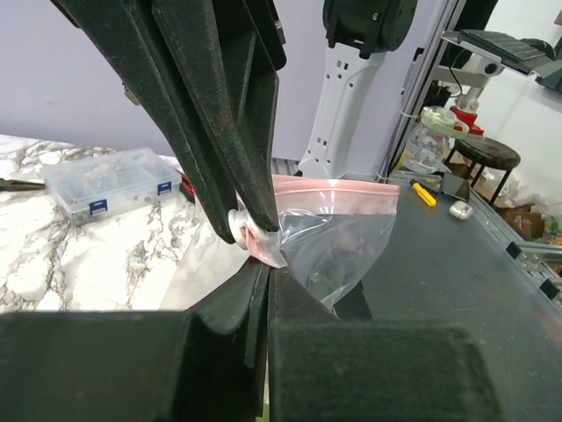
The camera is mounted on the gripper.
I'm checking: the point at (402,64) further than 0.33 metres from the camera?
=> yes
Is the point at (443,214) further away from the camera than the point at (129,198)?
=> yes
If I'm looking through this camera, how far away is the point at (413,163)?
=> 0.986 metres
Say the depth of the point at (318,309).
=> 0.082 metres
how far is the point at (129,198) from the point at (539,314) in real life
=> 0.752 metres
